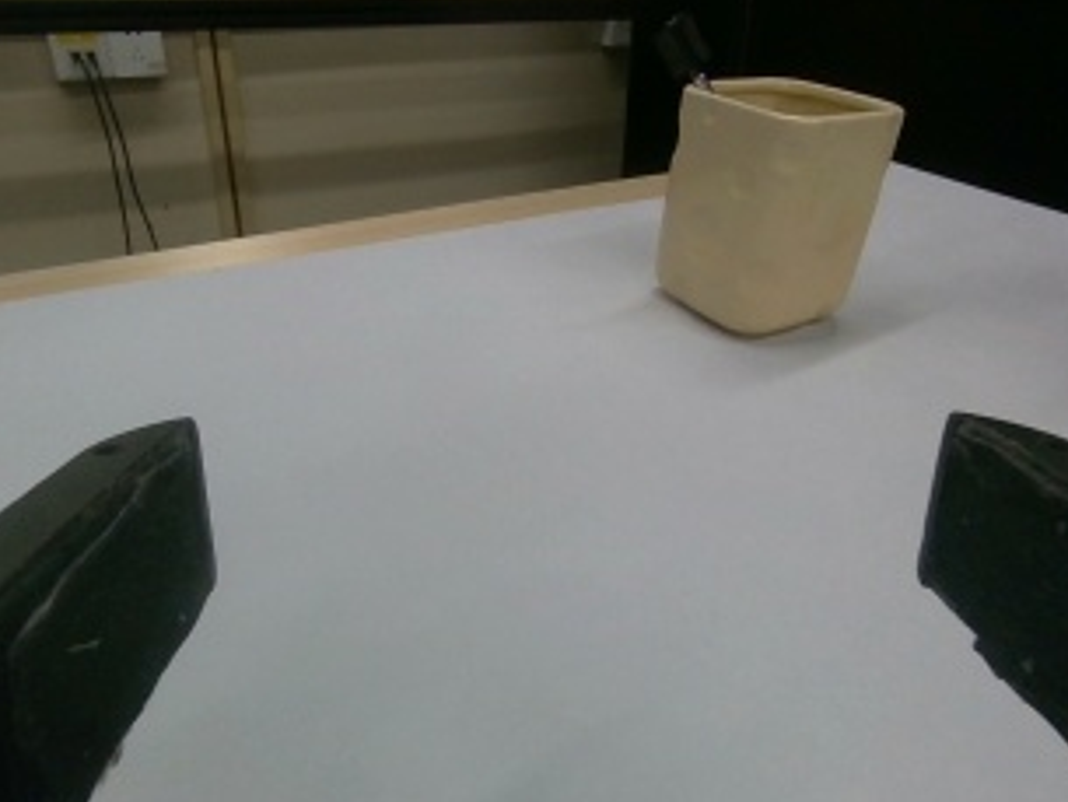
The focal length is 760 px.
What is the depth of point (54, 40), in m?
1.20
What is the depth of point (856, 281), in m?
0.45
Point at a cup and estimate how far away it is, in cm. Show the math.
Position in the image: (779, 204)
Edges: (669, 182), (866, 231)
Span in pixels = sqrt((866 - 669)^2 + (231 - 182)^2) = 203 px
Real span: about 9.8 cm
Distance from the camera = focal length * real span / span in pixels = 760 * 9.8 / 203 = 36.7 cm
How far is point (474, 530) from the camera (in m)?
0.26
